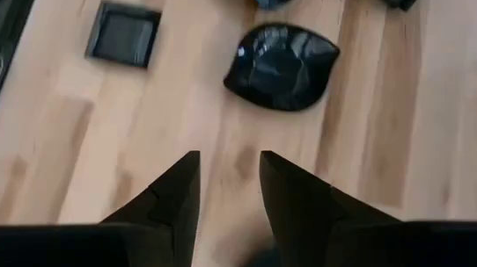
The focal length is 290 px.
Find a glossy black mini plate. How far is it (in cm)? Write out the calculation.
Position in the image: (126, 23)
Opposite edges: (93, 25), (154, 41)
Apparent span = sqrt((154 - 93)^2 + (41 - 25)^2) = 63 px
Real span ≈ 6.0 cm
Distance from the camera = focal length * real span / apparent span = 290 * 6.0 / 63 = 27.6 cm
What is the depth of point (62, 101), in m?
0.278
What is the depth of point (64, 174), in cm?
26.7
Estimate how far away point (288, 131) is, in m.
0.276
